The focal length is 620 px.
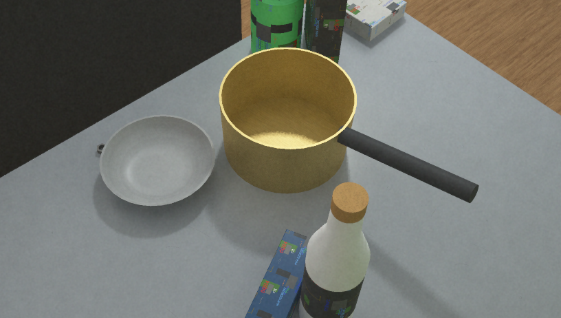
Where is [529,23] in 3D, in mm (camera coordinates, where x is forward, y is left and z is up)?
(2406, -971, 527)

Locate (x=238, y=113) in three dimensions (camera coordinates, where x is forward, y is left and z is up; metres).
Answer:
(0.856, 0.059, 0.063)

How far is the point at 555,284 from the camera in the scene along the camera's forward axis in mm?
722

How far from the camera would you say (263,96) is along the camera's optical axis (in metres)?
0.871

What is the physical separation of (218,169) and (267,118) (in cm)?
10.6

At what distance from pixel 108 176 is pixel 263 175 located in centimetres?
19.2

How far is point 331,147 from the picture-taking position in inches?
29.02

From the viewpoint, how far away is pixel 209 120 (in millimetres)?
856

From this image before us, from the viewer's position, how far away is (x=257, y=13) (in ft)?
2.813

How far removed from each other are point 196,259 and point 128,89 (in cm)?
69.8

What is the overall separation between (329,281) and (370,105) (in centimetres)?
37.6

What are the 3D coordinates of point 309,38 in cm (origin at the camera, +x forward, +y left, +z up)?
(91.2, -4.2, 17.8)

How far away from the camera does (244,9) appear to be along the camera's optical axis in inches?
94.53

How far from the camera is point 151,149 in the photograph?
0.818 metres

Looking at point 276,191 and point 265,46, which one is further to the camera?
point 265,46

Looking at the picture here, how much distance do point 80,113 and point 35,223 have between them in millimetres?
564

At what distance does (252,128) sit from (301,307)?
0.911 feet

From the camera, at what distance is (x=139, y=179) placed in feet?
2.584

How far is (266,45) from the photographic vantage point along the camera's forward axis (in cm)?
89.2
